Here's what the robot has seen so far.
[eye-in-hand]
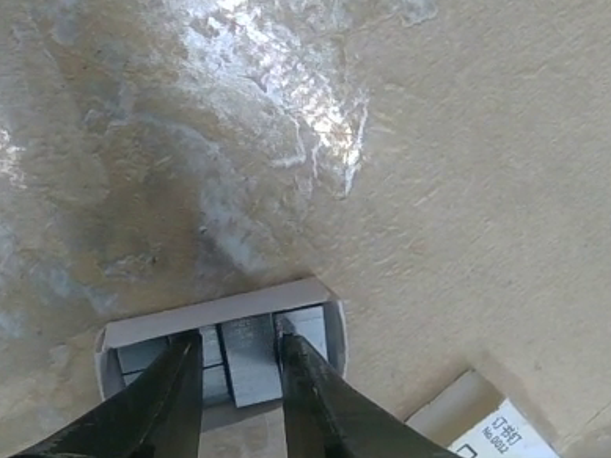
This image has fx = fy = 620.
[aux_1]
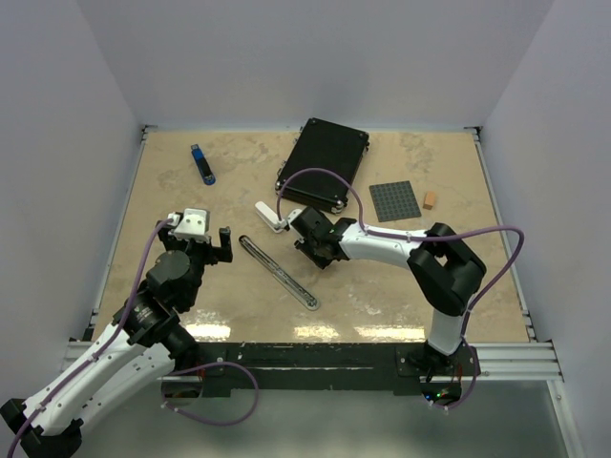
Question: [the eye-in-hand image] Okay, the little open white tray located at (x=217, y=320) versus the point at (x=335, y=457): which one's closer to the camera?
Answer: the point at (x=335, y=457)

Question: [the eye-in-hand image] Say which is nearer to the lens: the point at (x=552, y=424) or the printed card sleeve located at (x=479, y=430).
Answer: the printed card sleeve located at (x=479, y=430)

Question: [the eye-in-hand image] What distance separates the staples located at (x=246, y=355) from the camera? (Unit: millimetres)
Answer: 154 millimeters

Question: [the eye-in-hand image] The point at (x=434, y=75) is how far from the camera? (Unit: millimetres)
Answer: 147 millimeters

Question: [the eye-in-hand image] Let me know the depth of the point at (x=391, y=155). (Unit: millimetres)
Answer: 152 millimeters

